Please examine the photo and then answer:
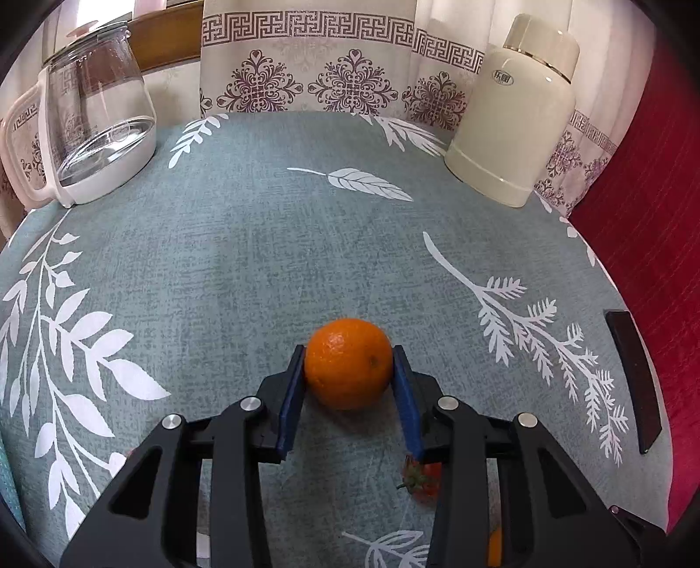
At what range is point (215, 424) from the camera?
0.069 m

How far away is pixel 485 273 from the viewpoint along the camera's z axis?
184 millimetres

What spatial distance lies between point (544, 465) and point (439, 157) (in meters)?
0.359

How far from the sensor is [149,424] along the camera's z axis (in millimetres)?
91

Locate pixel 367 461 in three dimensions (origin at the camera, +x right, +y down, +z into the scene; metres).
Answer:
(0.009, 0.078, 0.102)

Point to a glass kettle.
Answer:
[96,131]

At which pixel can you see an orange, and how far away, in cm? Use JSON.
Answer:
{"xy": [348, 367], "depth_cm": 9.6}

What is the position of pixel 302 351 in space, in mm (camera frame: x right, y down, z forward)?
(-19, 28, 112)

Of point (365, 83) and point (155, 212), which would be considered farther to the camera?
point (365, 83)

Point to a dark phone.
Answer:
(635,380)

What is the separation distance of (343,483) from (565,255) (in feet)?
1.019

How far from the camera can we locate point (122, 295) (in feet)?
0.410

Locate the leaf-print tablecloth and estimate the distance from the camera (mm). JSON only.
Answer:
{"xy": [263, 262], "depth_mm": 157}

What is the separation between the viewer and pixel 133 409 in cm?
9.2

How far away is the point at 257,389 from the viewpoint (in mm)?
114

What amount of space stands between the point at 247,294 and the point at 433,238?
5.41 inches

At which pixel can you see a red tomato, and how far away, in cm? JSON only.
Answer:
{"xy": [422, 481], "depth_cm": 8.3}

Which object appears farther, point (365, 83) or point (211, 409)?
point (365, 83)

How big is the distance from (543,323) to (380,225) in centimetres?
14.8

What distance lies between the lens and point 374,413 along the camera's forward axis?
0.384 feet

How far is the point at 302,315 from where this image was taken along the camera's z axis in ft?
0.464

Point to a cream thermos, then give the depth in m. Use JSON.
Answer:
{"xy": [512, 114], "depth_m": 0.199}

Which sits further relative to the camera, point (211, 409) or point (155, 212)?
point (155, 212)
